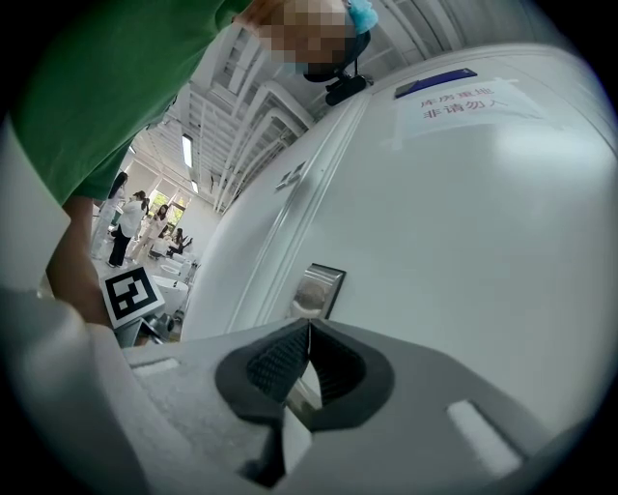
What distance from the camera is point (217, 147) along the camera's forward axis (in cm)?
140.3

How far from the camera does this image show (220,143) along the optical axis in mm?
1330

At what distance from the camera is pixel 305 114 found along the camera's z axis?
637 mm
